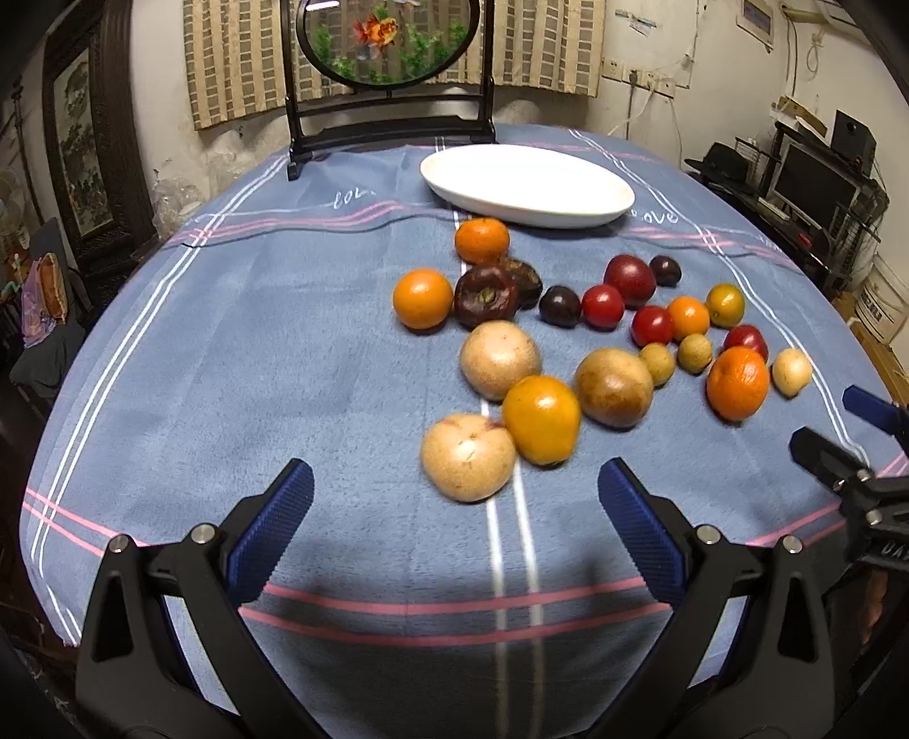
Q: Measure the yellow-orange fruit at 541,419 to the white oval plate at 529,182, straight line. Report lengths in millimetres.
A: Approximately 369 mm
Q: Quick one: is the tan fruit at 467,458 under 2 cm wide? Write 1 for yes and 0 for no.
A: 0
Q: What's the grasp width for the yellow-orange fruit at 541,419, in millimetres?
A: Approximately 34 mm
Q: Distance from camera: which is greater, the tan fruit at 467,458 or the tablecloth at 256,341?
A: The tablecloth
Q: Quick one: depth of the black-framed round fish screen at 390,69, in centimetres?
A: Approximately 42.4 cm
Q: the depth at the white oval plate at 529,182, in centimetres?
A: Approximately 40.5 cm
